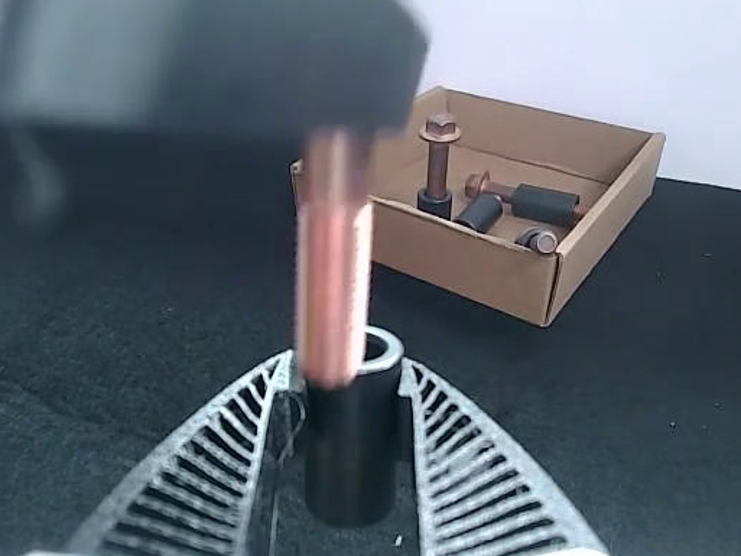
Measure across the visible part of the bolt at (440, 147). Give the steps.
Physical size ≈ 4.3 cm
Edge pixels: (440, 113), (440, 198)
Size in pixels = 198 − 113 = 85 px
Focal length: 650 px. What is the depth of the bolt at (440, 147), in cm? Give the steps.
Distance from the camera = focal length × physical size / size in pixels = 650 × 4.3 / 85 = 32.9 cm
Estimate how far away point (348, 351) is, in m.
0.117
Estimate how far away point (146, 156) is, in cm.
47.3
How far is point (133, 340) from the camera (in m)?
0.300
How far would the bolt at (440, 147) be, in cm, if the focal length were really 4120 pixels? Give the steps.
Distance from the camera = focal length × physical size / size in pixels = 4120 × 4.3 / 85 = 208.4 cm
